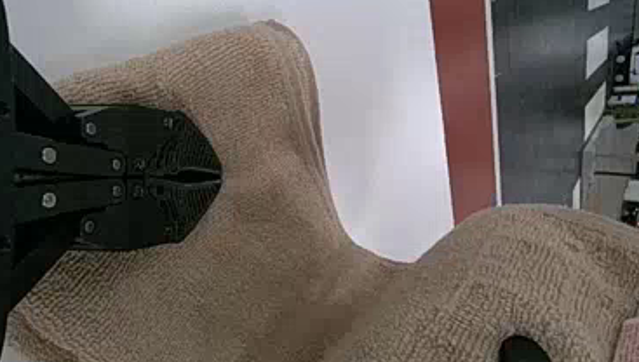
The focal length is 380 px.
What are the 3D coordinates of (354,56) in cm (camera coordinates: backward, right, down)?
(-24.8, 2.3, -8.2)

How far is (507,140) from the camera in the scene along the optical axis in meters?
2.57

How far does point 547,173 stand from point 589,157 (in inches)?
62.75

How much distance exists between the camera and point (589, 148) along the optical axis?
4.30 metres

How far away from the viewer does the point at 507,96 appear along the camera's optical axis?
8.132 feet

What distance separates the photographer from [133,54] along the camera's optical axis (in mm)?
161

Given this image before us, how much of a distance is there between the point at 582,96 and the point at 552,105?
1004 millimetres

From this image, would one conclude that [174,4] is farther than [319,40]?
No

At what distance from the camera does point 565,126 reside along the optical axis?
3479 millimetres

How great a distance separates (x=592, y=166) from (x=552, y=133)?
180.2cm

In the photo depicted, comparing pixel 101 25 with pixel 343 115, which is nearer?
pixel 101 25

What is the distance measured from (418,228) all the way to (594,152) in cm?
534.0

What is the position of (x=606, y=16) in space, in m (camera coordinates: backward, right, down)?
(-4.156, 3.288, -1.886)

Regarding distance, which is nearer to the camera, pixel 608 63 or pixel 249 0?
pixel 249 0

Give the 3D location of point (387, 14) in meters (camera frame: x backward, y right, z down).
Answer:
(-0.266, 0.048, -0.119)

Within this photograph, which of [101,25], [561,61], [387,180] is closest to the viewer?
[101,25]

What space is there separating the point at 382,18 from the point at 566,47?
151.91 inches

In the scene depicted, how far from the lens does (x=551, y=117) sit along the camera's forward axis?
3.16 m

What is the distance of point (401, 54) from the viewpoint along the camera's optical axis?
0.924 feet

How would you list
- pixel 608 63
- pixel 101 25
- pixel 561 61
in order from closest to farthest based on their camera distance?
pixel 101 25 → pixel 561 61 → pixel 608 63

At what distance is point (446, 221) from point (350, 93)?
0.18 m

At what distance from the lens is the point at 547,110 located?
3091 mm

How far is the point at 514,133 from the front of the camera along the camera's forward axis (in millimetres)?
2634
